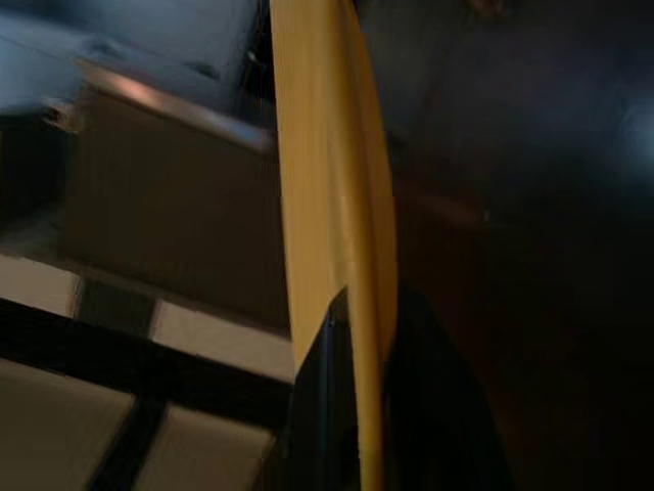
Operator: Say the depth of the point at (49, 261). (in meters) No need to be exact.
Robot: Approximately 0.93 meters
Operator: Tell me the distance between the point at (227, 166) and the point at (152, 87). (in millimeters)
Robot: Approximately 223 millimeters
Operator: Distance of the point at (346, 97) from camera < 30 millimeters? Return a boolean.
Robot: False
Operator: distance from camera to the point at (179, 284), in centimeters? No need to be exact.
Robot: Approximately 101 centimeters
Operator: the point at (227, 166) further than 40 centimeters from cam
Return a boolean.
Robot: True
